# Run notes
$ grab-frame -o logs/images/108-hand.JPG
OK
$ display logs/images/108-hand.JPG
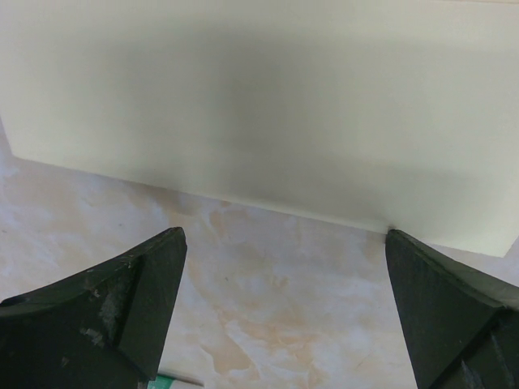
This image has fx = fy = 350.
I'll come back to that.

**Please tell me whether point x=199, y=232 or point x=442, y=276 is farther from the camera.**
point x=199, y=232

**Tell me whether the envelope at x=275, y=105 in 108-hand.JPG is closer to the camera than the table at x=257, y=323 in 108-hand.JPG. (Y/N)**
Y

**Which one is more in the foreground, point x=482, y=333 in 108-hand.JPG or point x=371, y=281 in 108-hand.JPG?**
point x=482, y=333 in 108-hand.JPG

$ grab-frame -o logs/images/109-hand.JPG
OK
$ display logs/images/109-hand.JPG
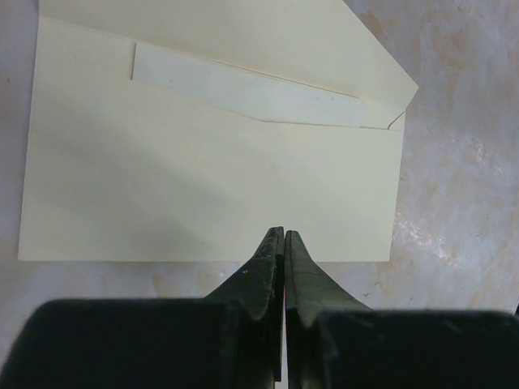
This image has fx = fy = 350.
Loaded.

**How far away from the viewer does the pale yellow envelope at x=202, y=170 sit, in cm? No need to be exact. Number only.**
19

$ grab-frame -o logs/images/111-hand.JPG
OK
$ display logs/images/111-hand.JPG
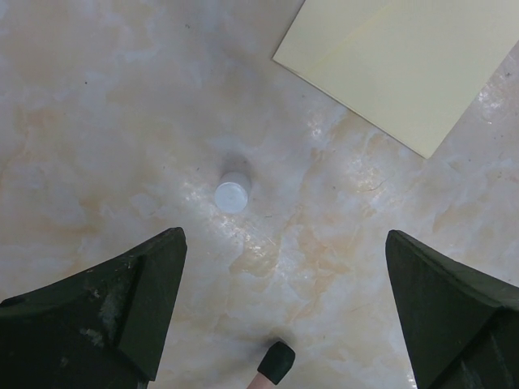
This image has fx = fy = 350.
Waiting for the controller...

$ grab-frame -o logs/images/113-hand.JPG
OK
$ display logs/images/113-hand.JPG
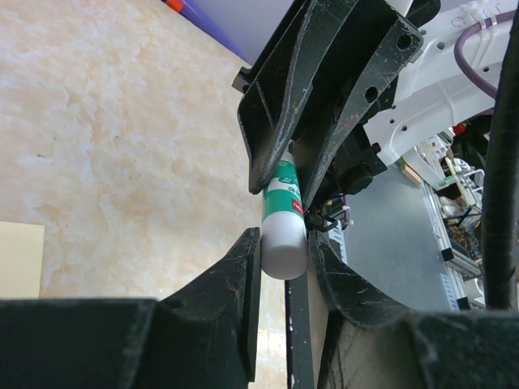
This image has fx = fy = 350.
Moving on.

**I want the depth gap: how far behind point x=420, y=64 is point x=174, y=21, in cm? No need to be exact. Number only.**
26

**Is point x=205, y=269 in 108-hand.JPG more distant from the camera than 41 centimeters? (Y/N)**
N

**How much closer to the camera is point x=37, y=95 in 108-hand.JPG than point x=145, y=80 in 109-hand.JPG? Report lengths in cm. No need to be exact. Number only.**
3

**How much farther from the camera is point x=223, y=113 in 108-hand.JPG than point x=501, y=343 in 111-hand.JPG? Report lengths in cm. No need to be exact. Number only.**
7

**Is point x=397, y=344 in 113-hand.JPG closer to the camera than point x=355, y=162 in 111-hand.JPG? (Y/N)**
Y

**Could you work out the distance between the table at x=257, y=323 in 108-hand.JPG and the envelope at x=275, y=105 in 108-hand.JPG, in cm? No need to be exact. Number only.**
13

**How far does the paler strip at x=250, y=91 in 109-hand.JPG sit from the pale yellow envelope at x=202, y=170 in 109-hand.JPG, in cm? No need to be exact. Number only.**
5

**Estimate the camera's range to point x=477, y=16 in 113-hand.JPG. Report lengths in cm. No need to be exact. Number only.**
31

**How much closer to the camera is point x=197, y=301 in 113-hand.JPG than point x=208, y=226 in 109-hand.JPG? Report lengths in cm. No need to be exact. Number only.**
12

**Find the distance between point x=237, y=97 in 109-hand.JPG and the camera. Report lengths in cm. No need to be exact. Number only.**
20

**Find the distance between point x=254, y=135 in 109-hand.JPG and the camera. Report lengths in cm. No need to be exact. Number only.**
20

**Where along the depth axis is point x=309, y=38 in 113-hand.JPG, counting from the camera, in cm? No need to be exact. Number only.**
18

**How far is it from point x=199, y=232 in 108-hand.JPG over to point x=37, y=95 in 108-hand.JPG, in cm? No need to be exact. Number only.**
9

